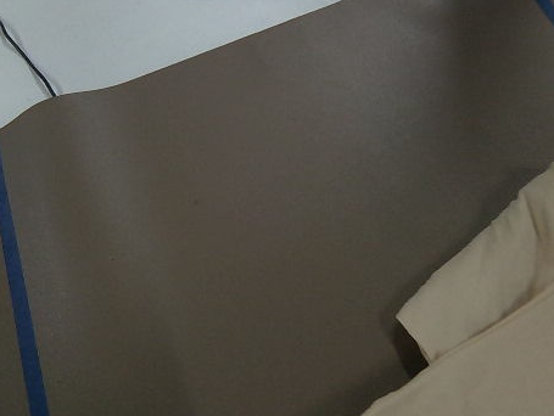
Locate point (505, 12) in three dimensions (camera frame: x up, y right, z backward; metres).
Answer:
(0.138, 0.161, -0.406)

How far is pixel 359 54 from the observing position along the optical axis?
1.311 ft

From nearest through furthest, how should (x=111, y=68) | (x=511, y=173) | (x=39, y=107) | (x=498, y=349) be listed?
(x=498, y=349) < (x=511, y=173) < (x=39, y=107) < (x=111, y=68)

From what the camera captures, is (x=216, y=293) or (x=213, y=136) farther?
(x=213, y=136)

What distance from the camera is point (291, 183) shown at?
35.7 cm

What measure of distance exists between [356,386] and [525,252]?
0.121 m

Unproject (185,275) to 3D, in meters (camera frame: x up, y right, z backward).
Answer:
(-0.040, -0.054, -0.334)

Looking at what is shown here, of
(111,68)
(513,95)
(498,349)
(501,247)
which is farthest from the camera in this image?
(111,68)

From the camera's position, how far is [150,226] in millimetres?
350

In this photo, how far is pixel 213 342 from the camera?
31.4 centimetres

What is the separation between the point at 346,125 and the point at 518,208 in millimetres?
115

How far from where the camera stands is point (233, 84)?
39.6cm

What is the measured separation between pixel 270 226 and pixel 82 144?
0.147m

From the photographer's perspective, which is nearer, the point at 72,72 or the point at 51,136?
the point at 51,136

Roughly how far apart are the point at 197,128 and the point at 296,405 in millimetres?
189

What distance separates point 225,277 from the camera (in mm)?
331

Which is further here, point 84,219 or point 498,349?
point 84,219

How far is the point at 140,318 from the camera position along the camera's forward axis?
324 millimetres

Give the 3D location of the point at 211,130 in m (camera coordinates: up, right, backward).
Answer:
(0.052, -0.044, -0.380)

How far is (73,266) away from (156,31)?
30.8 cm

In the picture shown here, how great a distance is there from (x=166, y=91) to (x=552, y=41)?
0.267m

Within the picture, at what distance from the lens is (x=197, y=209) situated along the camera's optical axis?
13.90 inches

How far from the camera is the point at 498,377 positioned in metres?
0.295
